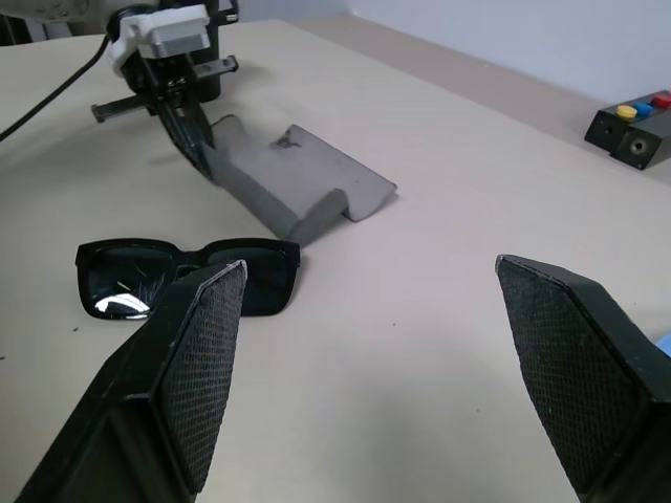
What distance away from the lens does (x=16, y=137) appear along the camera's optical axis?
1.278 feet

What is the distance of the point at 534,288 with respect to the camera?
83mm

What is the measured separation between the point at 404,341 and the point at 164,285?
5.83 inches

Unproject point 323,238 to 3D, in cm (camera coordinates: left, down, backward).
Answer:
(0.7, -0.9, -31.4)

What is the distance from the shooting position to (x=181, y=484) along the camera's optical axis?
0.210ft

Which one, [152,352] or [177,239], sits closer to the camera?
[152,352]

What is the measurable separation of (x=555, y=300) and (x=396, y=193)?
302mm

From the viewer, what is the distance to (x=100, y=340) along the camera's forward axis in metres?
0.236

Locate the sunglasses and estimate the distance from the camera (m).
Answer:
(271, 275), 0.263 m

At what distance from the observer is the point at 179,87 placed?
32.1 cm

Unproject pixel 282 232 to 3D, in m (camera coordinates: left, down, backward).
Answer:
(0.037, -0.014, -0.307)

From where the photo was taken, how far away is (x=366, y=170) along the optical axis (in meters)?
0.386

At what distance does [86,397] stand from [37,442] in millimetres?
185

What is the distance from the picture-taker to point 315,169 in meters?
0.387

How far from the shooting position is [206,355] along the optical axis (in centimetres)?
7.3

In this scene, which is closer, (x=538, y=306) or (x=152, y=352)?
(x=152, y=352)

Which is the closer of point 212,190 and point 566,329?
point 566,329

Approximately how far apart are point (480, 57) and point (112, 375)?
81.3 cm
